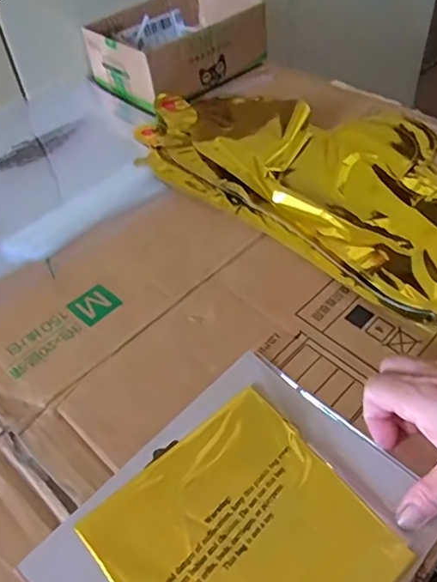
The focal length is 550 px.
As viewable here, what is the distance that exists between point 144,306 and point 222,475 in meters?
0.156

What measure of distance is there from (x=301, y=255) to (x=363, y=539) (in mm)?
226

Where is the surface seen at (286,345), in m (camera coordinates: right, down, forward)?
(0.050, 0.040, 0.403)

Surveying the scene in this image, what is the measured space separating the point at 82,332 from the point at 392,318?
237mm

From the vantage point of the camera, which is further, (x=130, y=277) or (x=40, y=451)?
(x=130, y=277)

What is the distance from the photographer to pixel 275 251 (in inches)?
18.22

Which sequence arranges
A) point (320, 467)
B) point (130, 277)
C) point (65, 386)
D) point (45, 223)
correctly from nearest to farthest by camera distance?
1. point (320, 467)
2. point (65, 386)
3. point (130, 277)
4. point (45, 223)

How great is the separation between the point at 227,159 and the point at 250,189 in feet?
0.153

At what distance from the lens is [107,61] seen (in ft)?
2.119

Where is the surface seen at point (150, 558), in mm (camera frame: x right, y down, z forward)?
(-37, 148, 304)

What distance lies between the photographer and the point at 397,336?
0.402 meters

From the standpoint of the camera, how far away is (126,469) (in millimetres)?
343

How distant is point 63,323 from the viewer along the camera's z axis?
1.419ft

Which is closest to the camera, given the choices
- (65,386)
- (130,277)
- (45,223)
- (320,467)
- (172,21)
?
(320,467)

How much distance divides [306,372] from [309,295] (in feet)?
0.233

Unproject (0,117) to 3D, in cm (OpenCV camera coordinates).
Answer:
(-25.2, -20.1, 64.2)

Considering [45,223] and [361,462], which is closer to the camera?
[361,462]

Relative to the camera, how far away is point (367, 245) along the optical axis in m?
0.452

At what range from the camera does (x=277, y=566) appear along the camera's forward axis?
30.3cm

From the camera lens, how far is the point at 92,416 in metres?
0.374

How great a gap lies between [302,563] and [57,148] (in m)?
0.476

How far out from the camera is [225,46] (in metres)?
0.661

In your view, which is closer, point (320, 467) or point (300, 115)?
point (320, 467)
